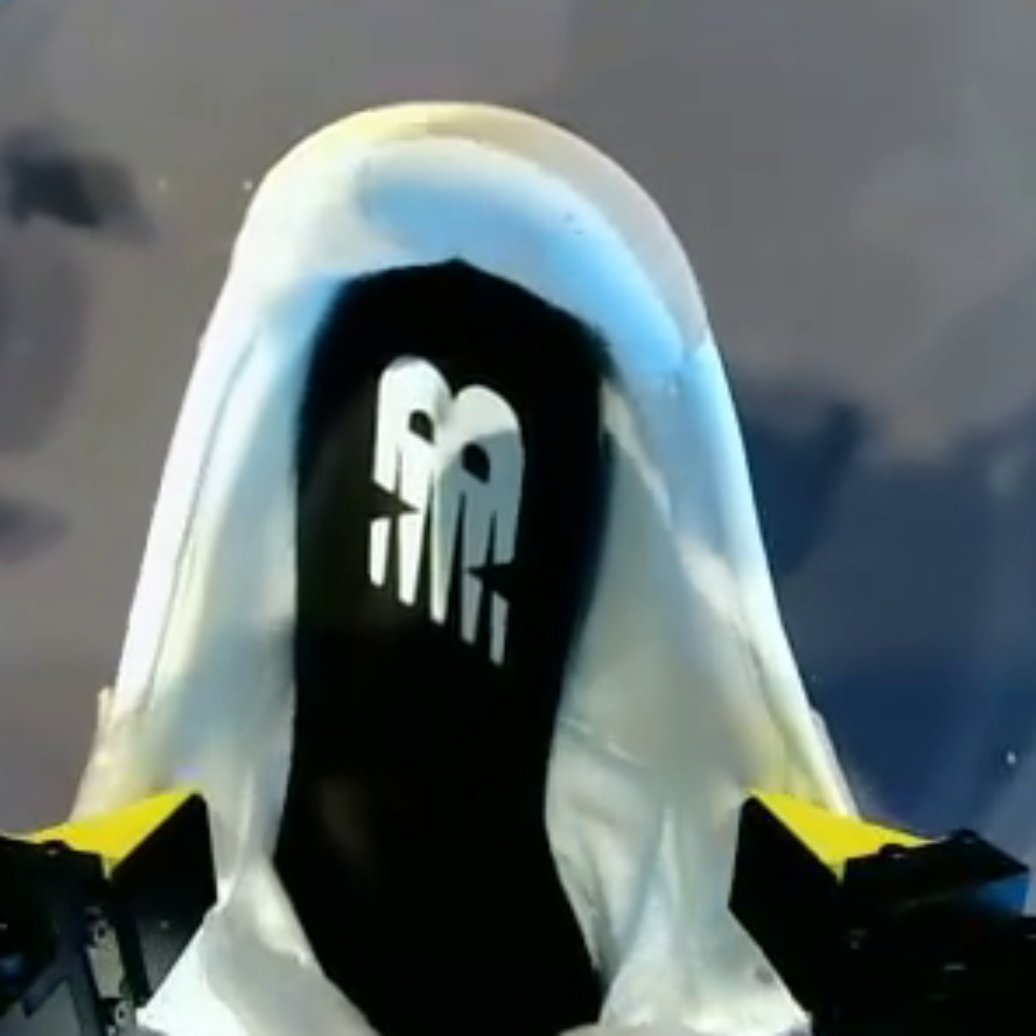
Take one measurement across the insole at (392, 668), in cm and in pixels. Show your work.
Physical span ≈ 5.6 cm
Opposite edges: (294, 667), (564, 671)
Span in pixels = √((564 - 294)² + (671 - 667)²) = 270 px
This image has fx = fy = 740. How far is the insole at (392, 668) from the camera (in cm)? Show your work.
Distance from the camera = focal length × physical span / span in pixels = 740 × 5.6 / 270 = 15.3 cm
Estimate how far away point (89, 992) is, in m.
0.064
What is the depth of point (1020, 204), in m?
0.165
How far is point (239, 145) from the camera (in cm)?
17.7
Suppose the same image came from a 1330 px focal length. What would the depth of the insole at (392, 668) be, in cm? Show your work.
Distance from the camera = focal length × physical span / span in pixels = 1330 × 5.6 / 270 = 27.6 cm
